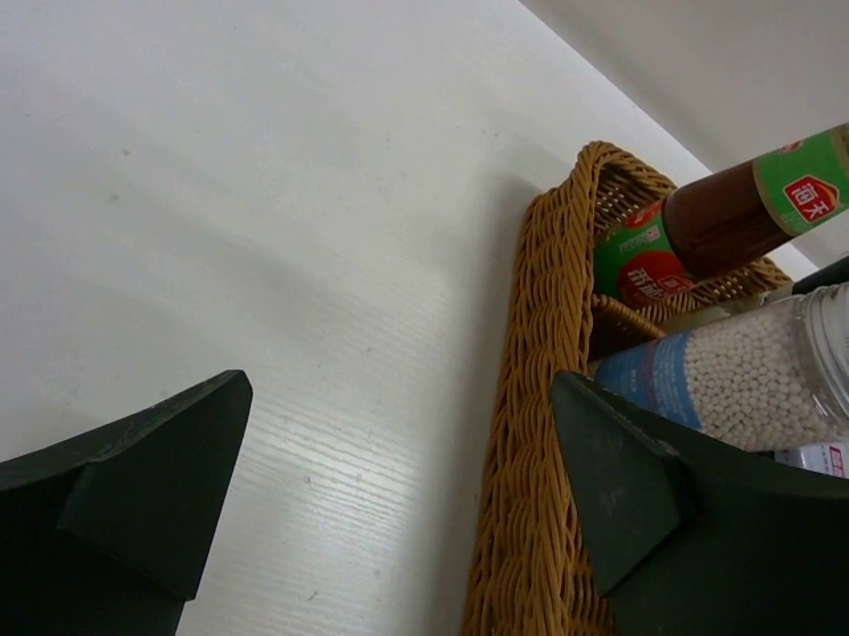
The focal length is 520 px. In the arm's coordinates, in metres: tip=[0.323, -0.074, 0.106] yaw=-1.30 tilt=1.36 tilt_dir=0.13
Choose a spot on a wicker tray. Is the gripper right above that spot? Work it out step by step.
Wicker tray: pixel (532, 577)
Spot straight below the gripper: (286, 442)
Offset right in the image ≈ 0.089 m
Offset up in the image ≈ -0.053 m
Image right, in the arm's axes = (cos(yaw), sin(yaw)) = (cos(-1.30), sin(-1.30)) = (0.267, -0.964)
Image up, in the arm's axes = (-sin(yaw), cos(yaw)) = (0.964, 0.267)
Move = offset right · image right + offset up · image up = 0.089 · (0.267, -0.964) + (-0.053) · (0.964, 0.267) = (-0.027, -0.100) m
Goal = tip + move = (0.323, -0.074) + (-0.027, -0.100) = (0.296, -0.174) m
Length of the move = √((-0.027)² + (-0.100)²) = 0.104 m
Lined up (within 0.02 m)? 0.104 ≥ 0.02, so no
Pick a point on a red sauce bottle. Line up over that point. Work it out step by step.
Red sauce bottle: pixel (718, 224)
Spot straight below the gripper: (286, 442)
Offset right in the image ≈ 0.162 m
Offset up in the image ≈ 0.100 m
Image right, in the arm's axes = (cos(yaw), sin(yaw)) = (cos(-1.30), sin(-1.30)) = (0.267, -0.964)
Image up, in the arm's axes = (-sin(yaw), cos(yaw)) = (0.964, 0.267)
Move = offset right · image right + offset up · image up = 0.162 · (0.267, -0.964) + 0.100 · (0.964, 0.267) = (0.140, -0.129) m
Goal = tip + move = (0.323, -0.074) + (0.140, -0.129) = (0.463, -0.203) m
Length of the move = √(0.140² + (-0.129)²) = 0.190 m
Lined up before moving (within 0.02 m)? 0.190 ≥ 0.02, so no
